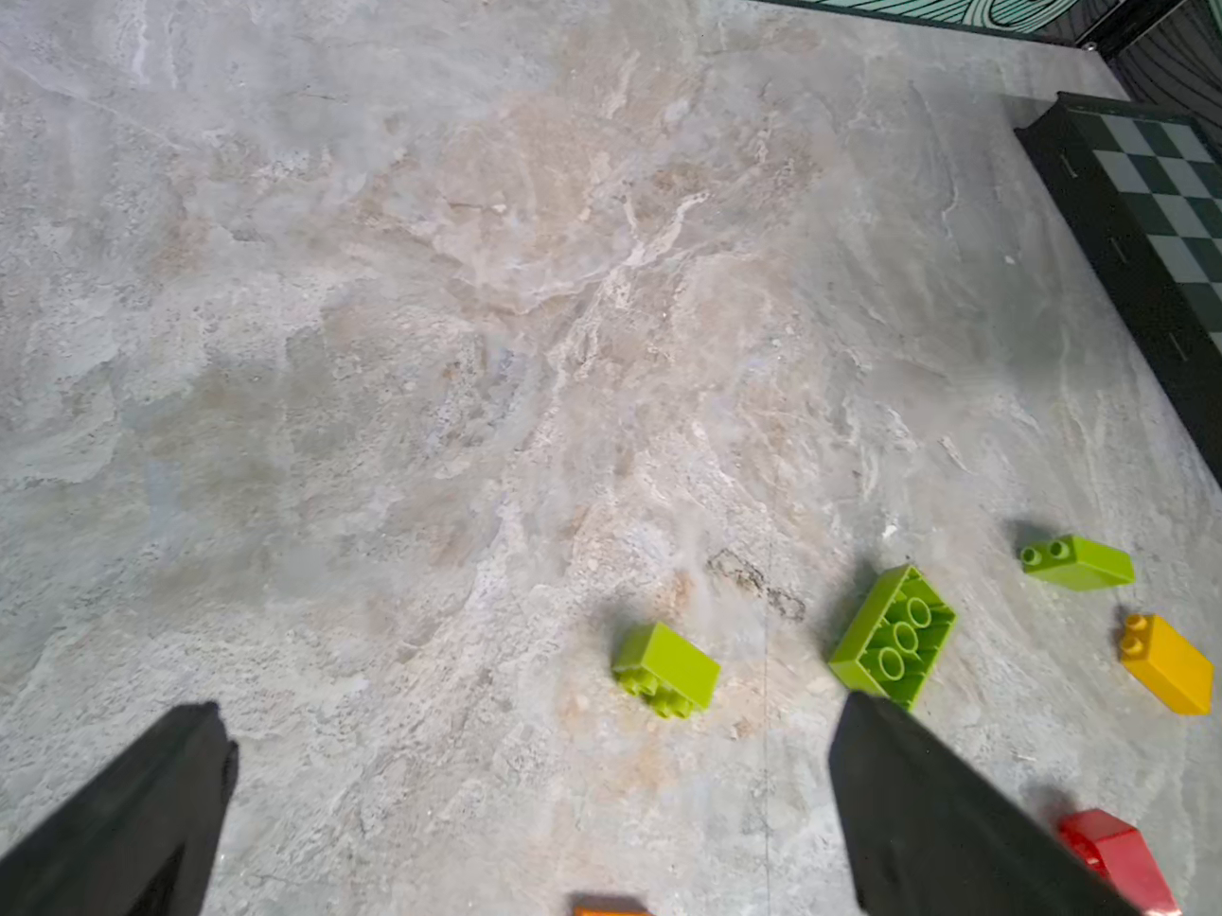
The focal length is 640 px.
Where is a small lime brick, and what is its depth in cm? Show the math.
Pixel: (663, 669)
Edge pixels: (646, 700), (688, 642)
Size in pixels = √((688 - 646)² + (700 - 642)²) = 72 px
Physical size ≈ 2.8 cm
Distance = focal length · physical size / size in pixels = 640 · 2.8 / 72 = 24.9 cm
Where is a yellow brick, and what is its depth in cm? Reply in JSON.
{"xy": [1160, 657], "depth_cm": 35.3}
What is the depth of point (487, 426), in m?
0.316
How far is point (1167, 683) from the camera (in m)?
0.350
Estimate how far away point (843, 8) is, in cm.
62.0
